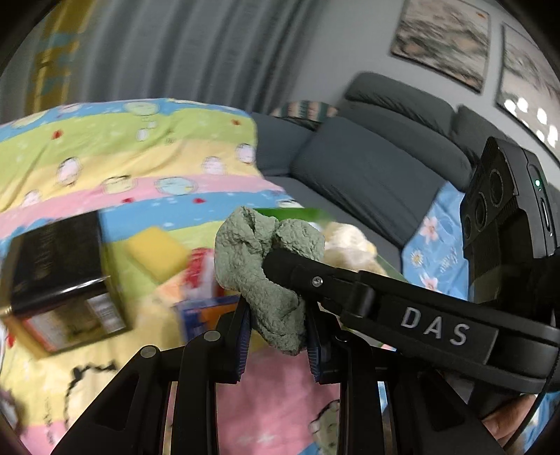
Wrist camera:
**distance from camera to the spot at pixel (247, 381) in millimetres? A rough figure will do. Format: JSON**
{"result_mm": 190}

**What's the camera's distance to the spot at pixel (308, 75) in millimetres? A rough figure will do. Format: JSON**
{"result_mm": 1142}

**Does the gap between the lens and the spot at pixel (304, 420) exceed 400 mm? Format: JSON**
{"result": false}

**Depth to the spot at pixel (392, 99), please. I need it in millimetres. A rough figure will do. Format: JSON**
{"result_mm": 742}

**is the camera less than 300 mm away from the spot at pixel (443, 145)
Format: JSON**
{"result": false}

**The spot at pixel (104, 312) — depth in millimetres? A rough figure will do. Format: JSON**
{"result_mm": 140}

